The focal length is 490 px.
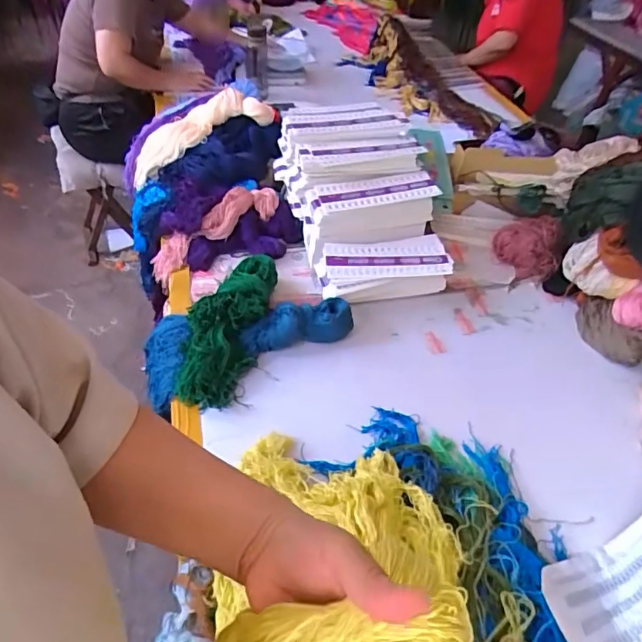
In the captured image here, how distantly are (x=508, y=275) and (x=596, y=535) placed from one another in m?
0.582

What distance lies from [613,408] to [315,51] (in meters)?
2.259

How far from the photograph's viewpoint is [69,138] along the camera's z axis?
5.783 ft

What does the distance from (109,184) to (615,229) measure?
160.4cm

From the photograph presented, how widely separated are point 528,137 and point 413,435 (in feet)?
3.416

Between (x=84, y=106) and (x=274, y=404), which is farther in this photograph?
(x=84, y=106)

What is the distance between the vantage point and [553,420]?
0.867 metres

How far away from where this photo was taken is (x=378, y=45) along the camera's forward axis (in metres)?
2.391

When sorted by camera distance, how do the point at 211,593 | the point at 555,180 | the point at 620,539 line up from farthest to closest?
the point at 555,180 → the point at 620,539 → the point at 211,593

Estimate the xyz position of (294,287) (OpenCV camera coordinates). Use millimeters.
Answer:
(-56, -70, 1028)

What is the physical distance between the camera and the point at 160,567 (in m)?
1.159

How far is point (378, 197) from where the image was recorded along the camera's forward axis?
1.012 m

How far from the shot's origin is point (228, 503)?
0.327m

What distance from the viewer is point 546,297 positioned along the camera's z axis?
3.558 feet

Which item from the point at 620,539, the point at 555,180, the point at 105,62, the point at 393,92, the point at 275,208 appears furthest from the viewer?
the point at 393,92

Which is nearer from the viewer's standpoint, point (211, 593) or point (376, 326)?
point (211, 593)

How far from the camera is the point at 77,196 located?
2.321m

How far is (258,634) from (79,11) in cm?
197.1

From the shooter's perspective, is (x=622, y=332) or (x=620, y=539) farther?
(x=622, y=332)

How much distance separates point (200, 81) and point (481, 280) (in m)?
1.209

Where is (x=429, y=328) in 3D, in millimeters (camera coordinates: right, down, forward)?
(218, 15, 1002)

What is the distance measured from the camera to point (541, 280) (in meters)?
1.132

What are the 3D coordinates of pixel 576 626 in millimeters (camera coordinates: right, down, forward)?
(307, 368, 601)
